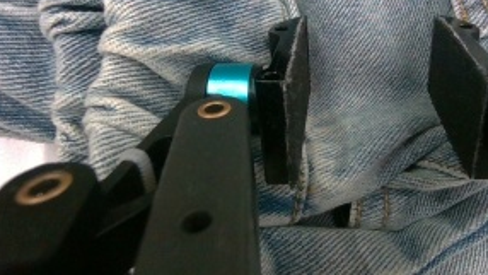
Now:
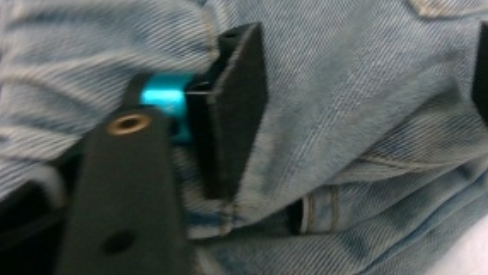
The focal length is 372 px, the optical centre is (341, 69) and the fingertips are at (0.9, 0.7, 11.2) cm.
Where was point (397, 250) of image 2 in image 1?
[455, 253]
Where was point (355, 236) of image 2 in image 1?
[407, 234]
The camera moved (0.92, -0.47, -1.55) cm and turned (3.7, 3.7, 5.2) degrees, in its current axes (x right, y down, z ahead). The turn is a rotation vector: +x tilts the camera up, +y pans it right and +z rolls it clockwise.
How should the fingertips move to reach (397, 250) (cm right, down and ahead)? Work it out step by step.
Match in image 1: (455, 253)
Lens distortion: small
Without the rotation = (455, 253) rotated by (-3.7, -3.7, -5.2) degrees = (450, 270)
Parallax in x = 450 − 397 = 53 px
Pixels from centre = 450 − 341 = 109 px
Depth = (focal length × move right − pixels from centre × move ahead) ÷ parallax = (372 × 0.92 − 109 × (-1.55)) ÷ 53 = (342.24 − (-168.95)) ÷ 53 = 511.19 ÷ 53 = 9.6 cm
Right of the camera = (x − centre x) × depth ÷ focal length = (397 − 341) × 9.6 ÷ 372 = 1.4 cm
Down from the camera = (y − centre y) × depth ÷ focal length = (250 − 69) × 9.6 ÷ 372 = 4.7 cm
Offset = (right, down, depth) − fingertips = (1.4, 4.7, 9.6) − (0.9, 0.7, 11.2) = (0.5, 4.0, -1.6) cm
Would closing now pinch that exact spot? no
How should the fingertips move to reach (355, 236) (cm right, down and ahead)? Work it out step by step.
Match in image 1: (407, 234)
Lens distortion: small
Without the rotation = (407, 234) rotated by (-3.7, -3.7, -5.2) degrees = (400, 256)
Parallax in x = 400 − 355 = 45 px
Pixels from centre = 400 − 341 = 59 px
Depth = (focal length × move right − pixels from centre × move ahead) ÷ parallax = (372 × 0.92 − 59 × (-1.55)) ÷ 45 = (342.24 − (-91.45)) ÷ 45 = 433.69 ÷ 45 = 9.6 cm
Right of the camera = (x − centre x) × depth ÷ focal length = (355 − 341) × 9.6 ÷ 372 = 0.4 cm
Down from the camera = (y − centre y) × depth ÷ focal length = (236 − 69) × 9.6 ÷ 372 = 4.3 cm
Offset = (right, down, depth) − fingertips = (0.4, 4.3, 9.6) − (0.9, 0.7, 11.2) = (-0.5, 3.6, -1.6) cm
Would closing now pinch that exact spot? no
